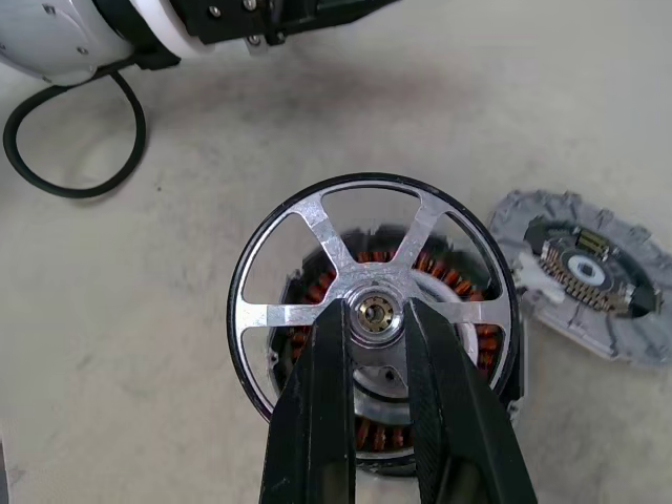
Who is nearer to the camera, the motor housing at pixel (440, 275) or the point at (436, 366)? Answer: Should be the point at (436, 366).
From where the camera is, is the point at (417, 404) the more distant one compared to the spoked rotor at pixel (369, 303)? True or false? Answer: false
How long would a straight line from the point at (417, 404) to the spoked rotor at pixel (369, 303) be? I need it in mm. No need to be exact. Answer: approx 30mm
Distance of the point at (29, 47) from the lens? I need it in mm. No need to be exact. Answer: It's about 170mm away.
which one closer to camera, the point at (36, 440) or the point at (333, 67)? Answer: The point at (36, 440) is in front.
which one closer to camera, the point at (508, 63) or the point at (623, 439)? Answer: The point at (623, 439) is the nearer one.
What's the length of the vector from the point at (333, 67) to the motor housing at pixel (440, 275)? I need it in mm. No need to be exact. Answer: approx 188mm
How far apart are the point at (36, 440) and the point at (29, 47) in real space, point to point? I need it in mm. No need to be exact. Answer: Estimated: 157mm.
